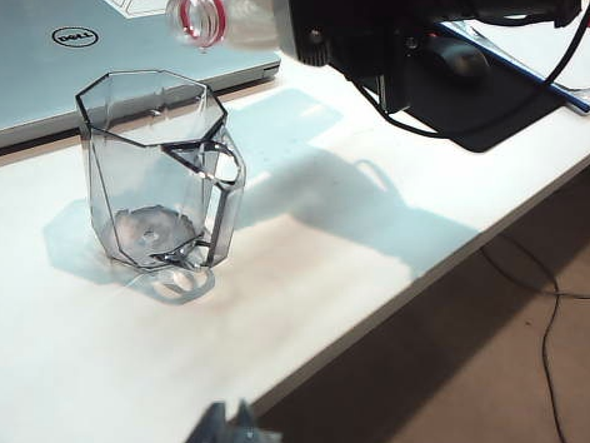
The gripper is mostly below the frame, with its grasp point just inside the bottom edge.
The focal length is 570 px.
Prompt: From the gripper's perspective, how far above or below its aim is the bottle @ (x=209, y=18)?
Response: 0.4 inches up

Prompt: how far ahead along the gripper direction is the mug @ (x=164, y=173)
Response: ~8.1 inches

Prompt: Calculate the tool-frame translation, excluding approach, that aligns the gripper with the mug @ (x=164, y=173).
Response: 2.2 inches left, 2.2 inches down

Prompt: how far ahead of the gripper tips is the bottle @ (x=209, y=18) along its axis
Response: ~10.9 inches

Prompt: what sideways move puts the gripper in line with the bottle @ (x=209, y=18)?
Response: 1.5 inches left

